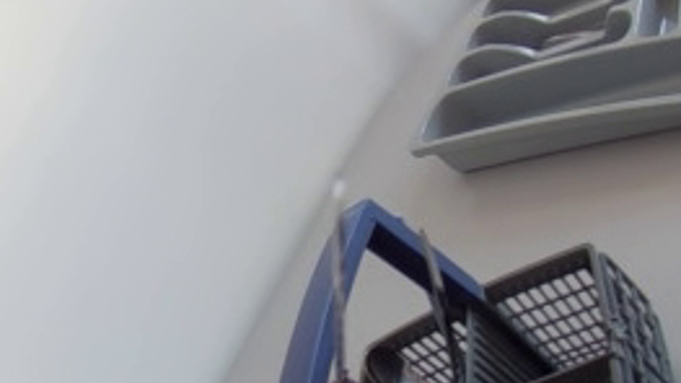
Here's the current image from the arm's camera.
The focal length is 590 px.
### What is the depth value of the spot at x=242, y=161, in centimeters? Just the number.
77.6

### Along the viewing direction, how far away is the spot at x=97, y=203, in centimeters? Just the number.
65.6

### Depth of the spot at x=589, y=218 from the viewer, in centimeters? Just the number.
43.3

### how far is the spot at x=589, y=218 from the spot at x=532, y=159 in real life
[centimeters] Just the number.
11.6

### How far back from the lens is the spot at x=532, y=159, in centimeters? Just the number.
53.6

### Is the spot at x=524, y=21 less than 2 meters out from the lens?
Yes

